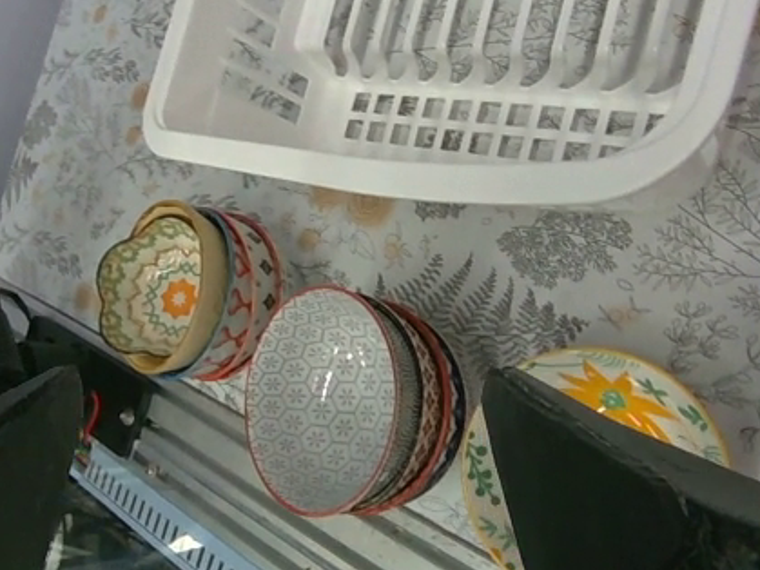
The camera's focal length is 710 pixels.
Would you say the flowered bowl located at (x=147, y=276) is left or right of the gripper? left
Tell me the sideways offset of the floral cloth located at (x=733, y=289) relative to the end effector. 8.9 inches right
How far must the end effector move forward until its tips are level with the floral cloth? 5.4 inches
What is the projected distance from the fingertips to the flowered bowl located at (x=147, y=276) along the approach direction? 9.5 inches
